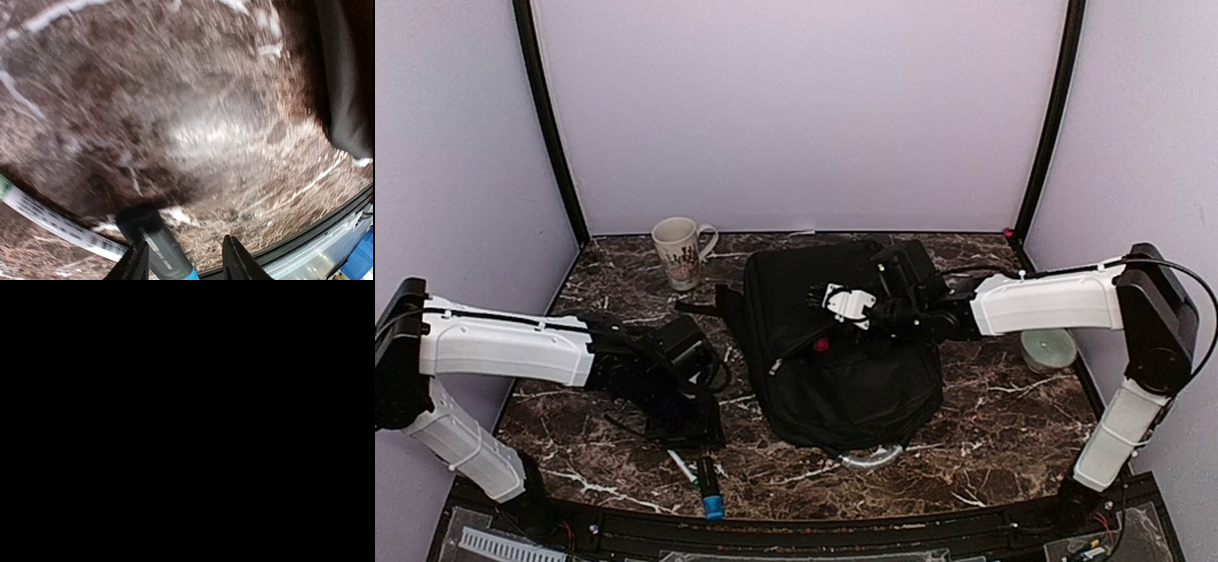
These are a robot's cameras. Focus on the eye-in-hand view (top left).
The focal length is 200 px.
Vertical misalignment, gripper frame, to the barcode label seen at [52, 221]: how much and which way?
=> 0.013 m up
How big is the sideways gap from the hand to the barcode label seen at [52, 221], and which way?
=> 0.071 m left
